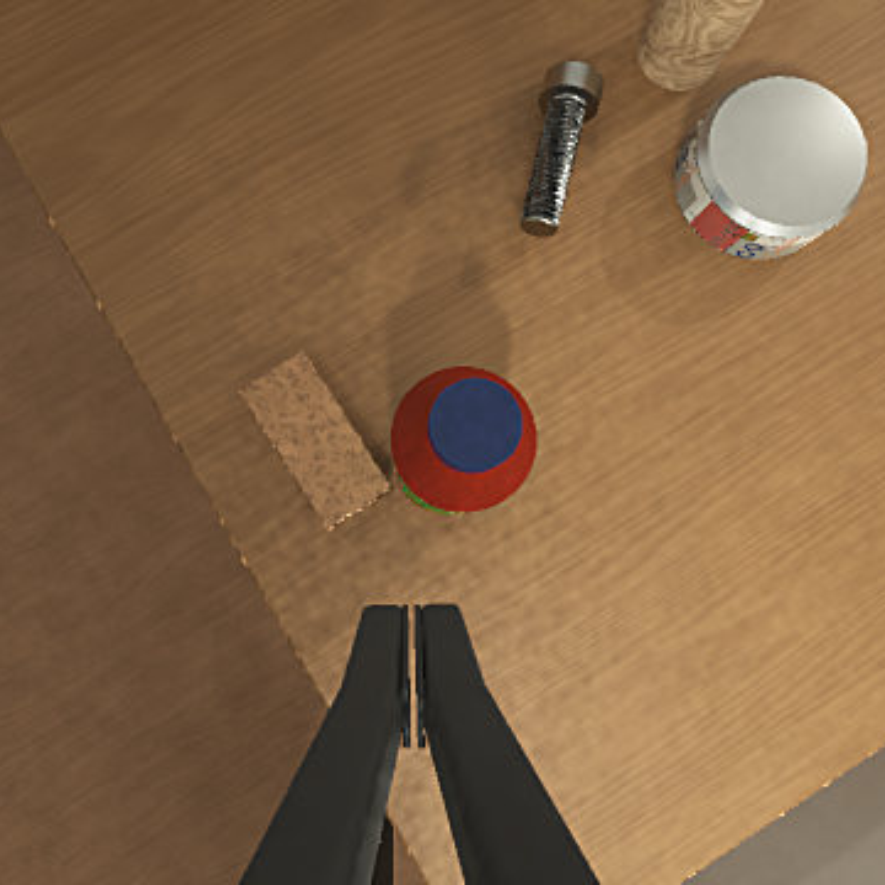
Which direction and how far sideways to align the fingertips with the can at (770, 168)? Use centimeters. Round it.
right 18 cm
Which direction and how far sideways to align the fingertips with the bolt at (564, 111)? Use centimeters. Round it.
right 8 cm
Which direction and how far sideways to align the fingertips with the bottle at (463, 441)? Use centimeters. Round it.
right 2 cm
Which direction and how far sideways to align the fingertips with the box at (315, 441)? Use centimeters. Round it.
left 4 cm
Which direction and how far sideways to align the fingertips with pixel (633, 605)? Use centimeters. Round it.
right 11 cm
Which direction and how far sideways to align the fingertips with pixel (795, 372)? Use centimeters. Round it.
right 20 cm
